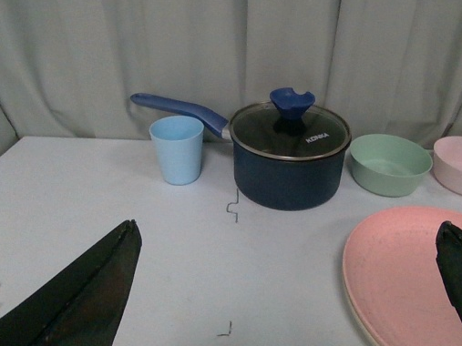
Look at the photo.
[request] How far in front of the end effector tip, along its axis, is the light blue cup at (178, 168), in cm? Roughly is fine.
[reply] About 36 cm.
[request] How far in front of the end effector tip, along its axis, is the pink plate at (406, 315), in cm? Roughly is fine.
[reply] About 14 cm.
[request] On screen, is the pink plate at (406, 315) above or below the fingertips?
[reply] Below.
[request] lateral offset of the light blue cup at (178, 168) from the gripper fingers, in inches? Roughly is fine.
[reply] Left: 4 in.
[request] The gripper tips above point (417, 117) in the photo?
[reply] No.
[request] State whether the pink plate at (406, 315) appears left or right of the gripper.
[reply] Right.
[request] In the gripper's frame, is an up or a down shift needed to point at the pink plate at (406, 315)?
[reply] Down.
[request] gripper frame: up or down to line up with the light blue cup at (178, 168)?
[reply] Down.
